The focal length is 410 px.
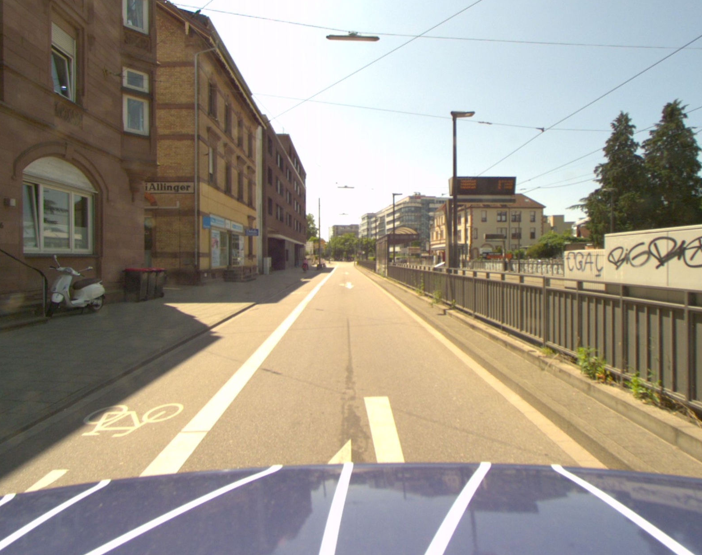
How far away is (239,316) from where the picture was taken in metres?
11.5

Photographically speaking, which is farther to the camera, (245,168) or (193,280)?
(245,168)

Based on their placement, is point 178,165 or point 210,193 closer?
point 178,165

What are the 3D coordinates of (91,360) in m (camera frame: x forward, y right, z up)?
(6.41, -4.09, -1.29)

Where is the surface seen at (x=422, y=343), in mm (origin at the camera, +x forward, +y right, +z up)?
(7498, 1296, -1198)

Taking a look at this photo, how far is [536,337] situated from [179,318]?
872cm

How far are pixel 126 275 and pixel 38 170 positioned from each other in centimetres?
385

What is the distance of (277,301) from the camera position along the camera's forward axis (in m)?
15.3

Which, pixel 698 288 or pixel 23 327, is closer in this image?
pixel 698 288

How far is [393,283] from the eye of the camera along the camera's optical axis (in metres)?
20.4

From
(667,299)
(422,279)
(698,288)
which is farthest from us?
(422,279)

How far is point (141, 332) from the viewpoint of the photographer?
8.67m

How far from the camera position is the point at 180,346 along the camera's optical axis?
7634mm

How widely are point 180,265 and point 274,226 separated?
20.6 meters

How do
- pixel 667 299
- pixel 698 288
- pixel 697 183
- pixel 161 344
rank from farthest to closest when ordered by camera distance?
1. pixel 697 183
2. pixel 161 344
3. pixel 667 299
4. pixel 698 288

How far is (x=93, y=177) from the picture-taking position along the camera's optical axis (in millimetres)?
11380

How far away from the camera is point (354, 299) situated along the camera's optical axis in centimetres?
1524

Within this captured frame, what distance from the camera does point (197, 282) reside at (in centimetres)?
2016

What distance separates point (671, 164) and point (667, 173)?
1.52m

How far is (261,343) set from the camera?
806 cm

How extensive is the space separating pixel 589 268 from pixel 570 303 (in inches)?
20.9

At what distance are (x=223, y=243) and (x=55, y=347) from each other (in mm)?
19172

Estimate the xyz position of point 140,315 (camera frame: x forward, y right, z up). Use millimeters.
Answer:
(10901, -5680, -1009)
